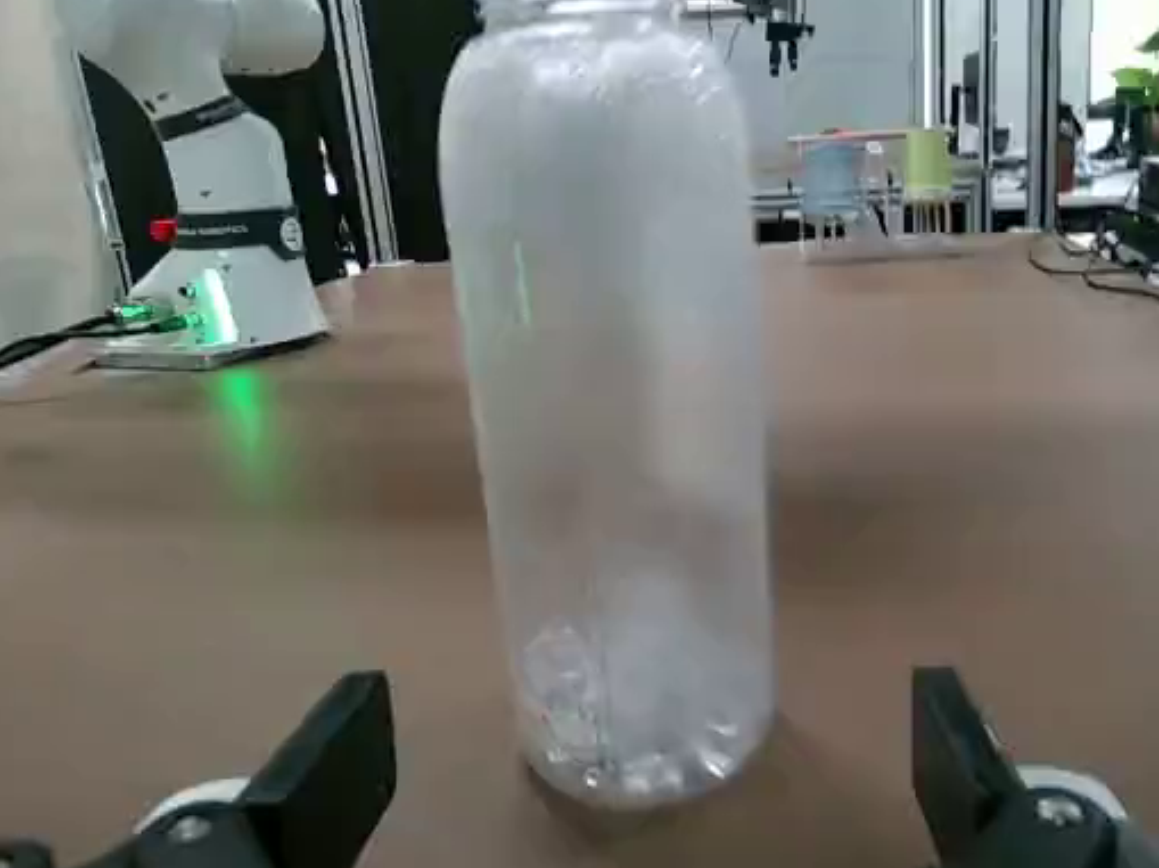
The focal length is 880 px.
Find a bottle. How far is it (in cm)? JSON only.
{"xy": [597, 183], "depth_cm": 22.3}
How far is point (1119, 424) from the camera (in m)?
0.560
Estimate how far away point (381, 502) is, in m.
0.517
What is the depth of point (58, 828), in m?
0.275
